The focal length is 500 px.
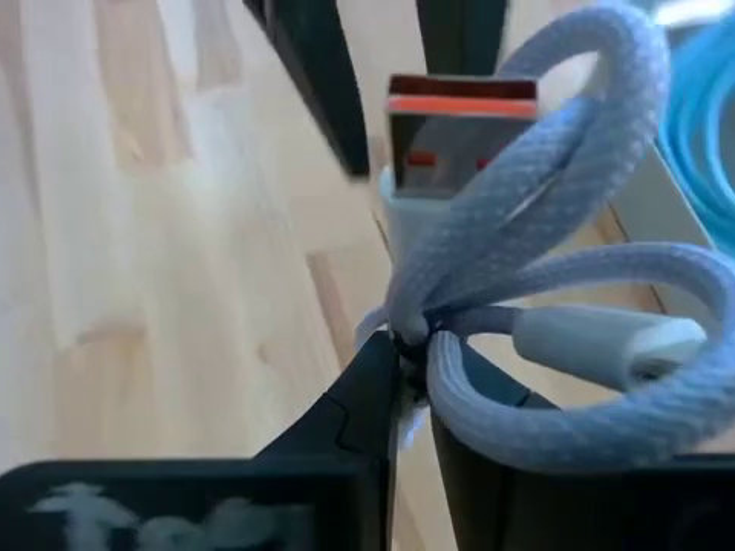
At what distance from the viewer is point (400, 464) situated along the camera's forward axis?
233mm

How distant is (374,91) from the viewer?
0.318 meters

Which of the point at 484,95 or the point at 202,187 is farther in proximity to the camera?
the point at 202,187

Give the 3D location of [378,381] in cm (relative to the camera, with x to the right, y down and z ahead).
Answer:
(0.2, 1.7, 8.1)

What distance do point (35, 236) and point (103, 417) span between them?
10.9 centimetres

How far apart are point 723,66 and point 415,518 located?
0.257 metres

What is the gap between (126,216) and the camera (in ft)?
0.909

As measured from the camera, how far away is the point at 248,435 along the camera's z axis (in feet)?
0.772

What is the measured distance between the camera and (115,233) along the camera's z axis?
27.3 cm

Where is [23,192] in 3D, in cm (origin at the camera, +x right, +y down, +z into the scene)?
(-19.3, -4.7, 28.1)

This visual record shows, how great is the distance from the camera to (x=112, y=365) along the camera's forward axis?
0.245m

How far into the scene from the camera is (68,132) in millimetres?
297

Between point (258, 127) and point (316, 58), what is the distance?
0.716 ft

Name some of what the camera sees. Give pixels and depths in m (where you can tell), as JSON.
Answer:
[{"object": "orange-tongued flat plug", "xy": [461, 112], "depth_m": 0.085}, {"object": "USB cable", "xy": [559, 230]}, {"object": "small white plug", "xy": [607, 340], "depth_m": 0.084}]

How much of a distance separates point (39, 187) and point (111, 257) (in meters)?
0.065

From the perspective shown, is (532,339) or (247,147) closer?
(532,339)

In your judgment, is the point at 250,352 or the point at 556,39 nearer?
the point at 556,39

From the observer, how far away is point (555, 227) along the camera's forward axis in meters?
0.081
